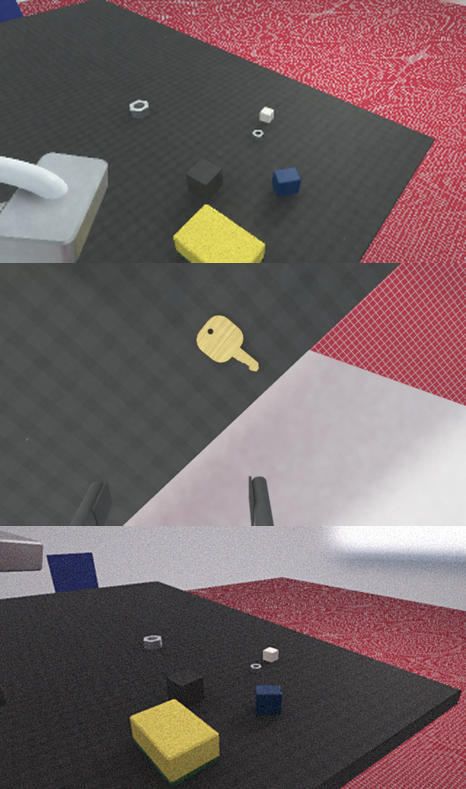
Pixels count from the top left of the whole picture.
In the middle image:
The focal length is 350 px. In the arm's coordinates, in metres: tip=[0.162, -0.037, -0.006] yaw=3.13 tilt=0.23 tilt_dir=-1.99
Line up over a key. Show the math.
Key: pixel (224, 342)
Spot straight below the gripper: (184, 429)
Error right in the image ≈ 0.029 m
Error up in the image ≈ 0.060 m
Image right, in the arm's axes = (cos(yaw), sin(yaw)) = (cos(3.13), sin(3.13)) = (-1.000, 0.012)
Image up, in the arm's axes = (-sin(yaw), cos(yaw)) = (-0.012, -1.000)
Move = error right · image right + error up · image up = 0.029 · (-1.000, 0.012) + 0.060 · (-0.012, -1.000) = (-0.030, -0.060) m
New position = tip + move = (0.162, -0.037) + (-0.030, -0.060) = (0.132, -0.097) m
Length of the move = √((-0.030)² + (-0.060)²) = 0.067 m
Lined up to begin with (within 0.02 m)? 0.067 ≥ 0.02, so no
